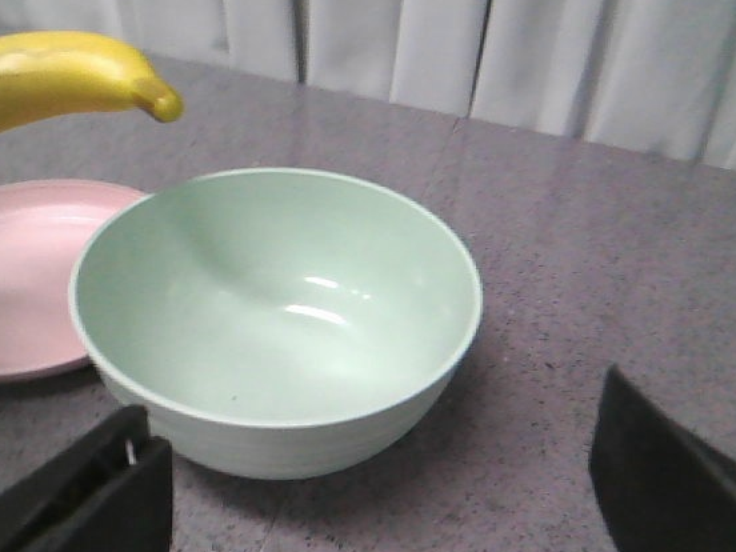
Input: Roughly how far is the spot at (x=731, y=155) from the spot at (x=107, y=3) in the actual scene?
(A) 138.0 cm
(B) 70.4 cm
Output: B
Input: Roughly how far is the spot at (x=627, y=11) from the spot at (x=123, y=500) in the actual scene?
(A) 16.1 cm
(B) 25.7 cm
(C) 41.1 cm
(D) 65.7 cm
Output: D
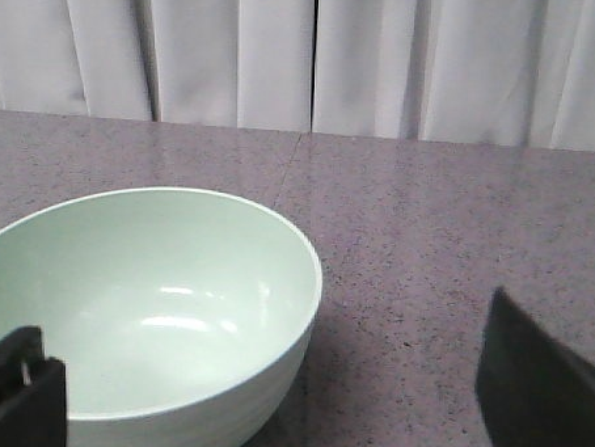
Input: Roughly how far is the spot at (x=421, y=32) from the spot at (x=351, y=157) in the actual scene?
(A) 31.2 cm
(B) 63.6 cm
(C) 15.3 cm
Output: C
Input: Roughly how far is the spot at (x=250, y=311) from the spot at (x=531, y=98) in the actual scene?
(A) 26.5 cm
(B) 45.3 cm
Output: B
